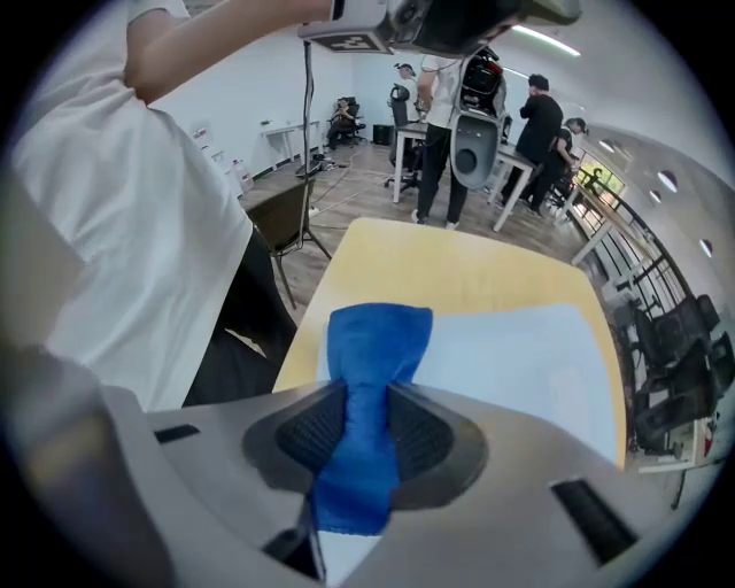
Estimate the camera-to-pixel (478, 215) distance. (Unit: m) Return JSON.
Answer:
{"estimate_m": 1.75}
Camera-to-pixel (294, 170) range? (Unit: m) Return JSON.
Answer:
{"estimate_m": 2.52}
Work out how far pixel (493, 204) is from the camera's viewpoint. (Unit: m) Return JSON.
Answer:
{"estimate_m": 1.93}
